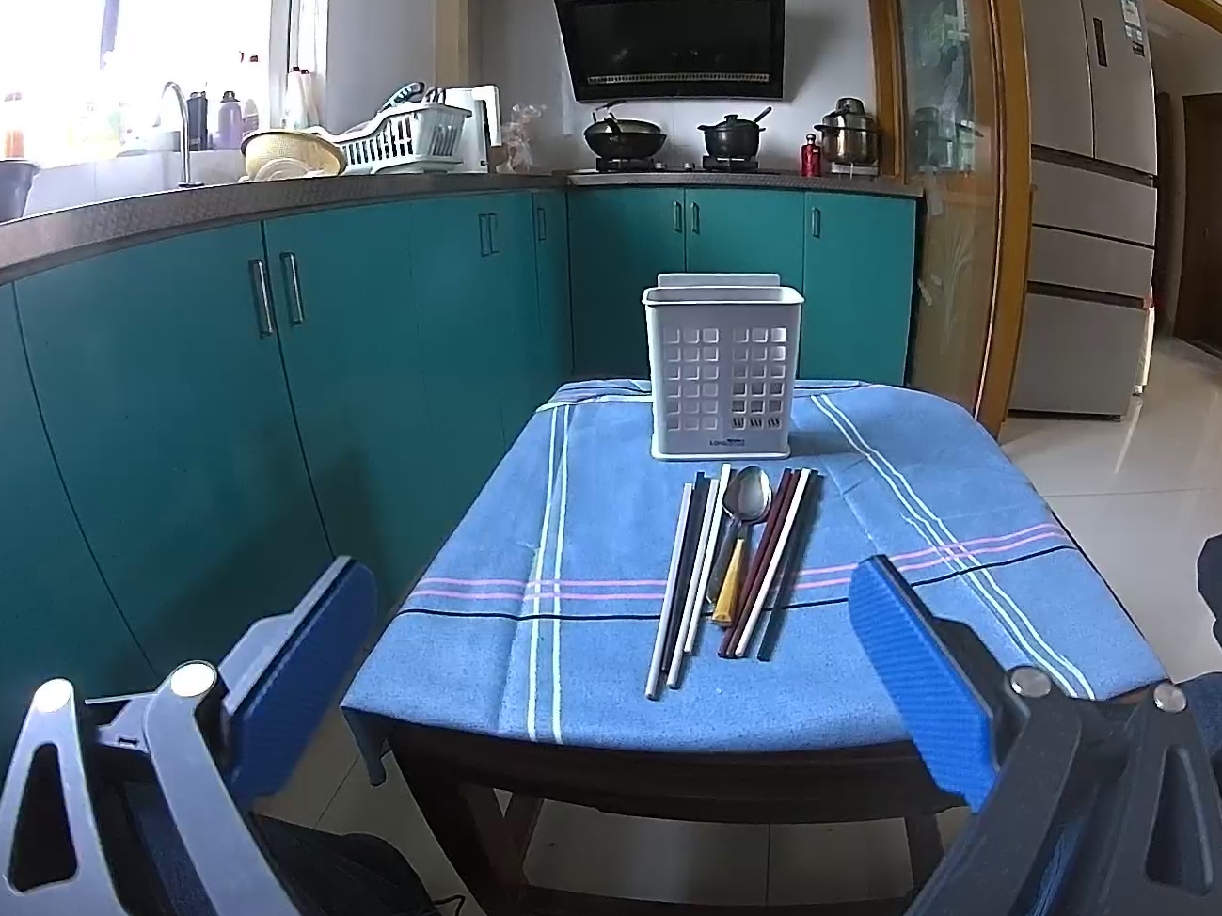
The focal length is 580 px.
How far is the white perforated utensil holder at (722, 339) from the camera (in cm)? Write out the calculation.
Physical size ≈ 13.8 cm
Edge pixels: (650, 367), (796, 367)
Size in the image = 796 − 650 = 146 px
Distance = focal length × physical size / size in the image = 580 × 13.8 / 146 = 54.8 cm
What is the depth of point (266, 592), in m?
0.658
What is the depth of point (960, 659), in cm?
7.5
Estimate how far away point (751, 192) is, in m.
1.910
